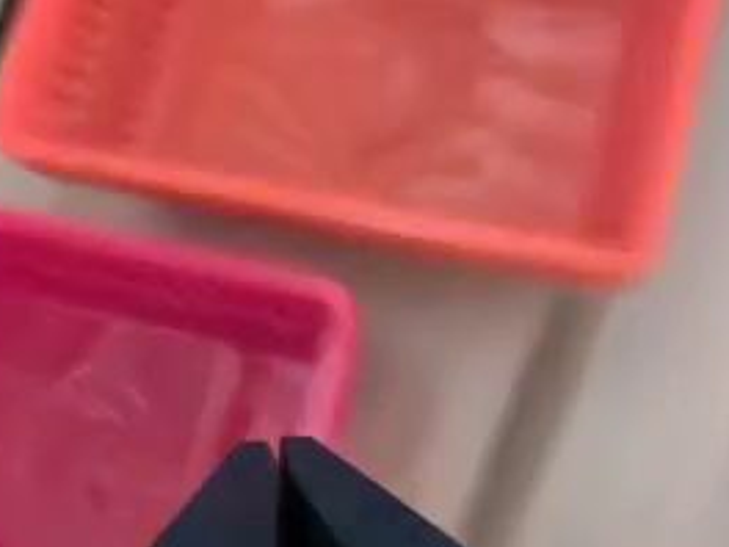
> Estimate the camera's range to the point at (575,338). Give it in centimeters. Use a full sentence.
The camera sees the point at (575,338) at a depth of 29 centimeters.
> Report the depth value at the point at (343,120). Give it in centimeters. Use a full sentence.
The distance between the lens and the point at (343,120) is 28 centimeters.
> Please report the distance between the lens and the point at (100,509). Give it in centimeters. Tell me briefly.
The point at (100,509) is at a depth of 26 centimeters.
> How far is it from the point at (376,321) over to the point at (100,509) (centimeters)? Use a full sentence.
The vector from the point at (376,321) to the point at (100,509) has a length of 10 centimeters.
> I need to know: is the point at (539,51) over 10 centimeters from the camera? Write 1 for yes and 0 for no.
1
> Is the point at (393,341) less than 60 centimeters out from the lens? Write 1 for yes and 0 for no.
1
